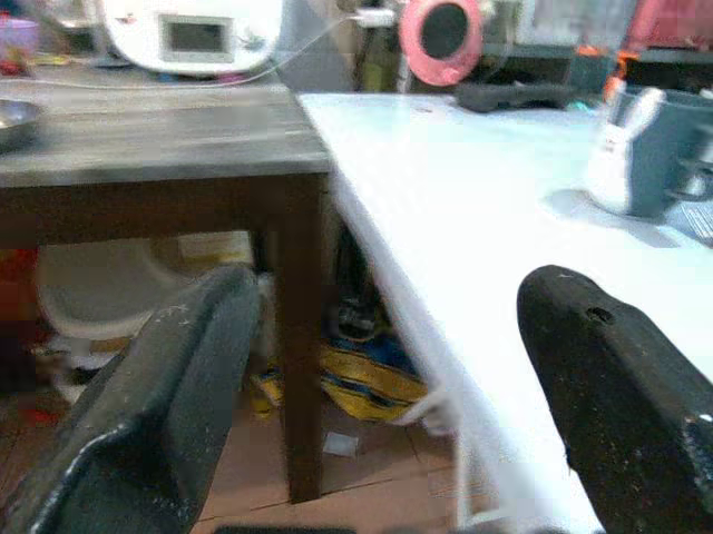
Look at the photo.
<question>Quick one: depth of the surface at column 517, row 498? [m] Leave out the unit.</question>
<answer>0.18</answer>
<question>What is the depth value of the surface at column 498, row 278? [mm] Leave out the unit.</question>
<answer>279</answer>
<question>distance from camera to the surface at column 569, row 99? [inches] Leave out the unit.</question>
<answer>30</answer>
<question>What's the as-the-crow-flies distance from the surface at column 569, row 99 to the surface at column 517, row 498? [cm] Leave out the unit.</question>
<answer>75</answer>
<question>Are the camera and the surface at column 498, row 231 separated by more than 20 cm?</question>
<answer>yes</answer>
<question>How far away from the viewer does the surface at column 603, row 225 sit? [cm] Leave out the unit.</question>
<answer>36</answer>
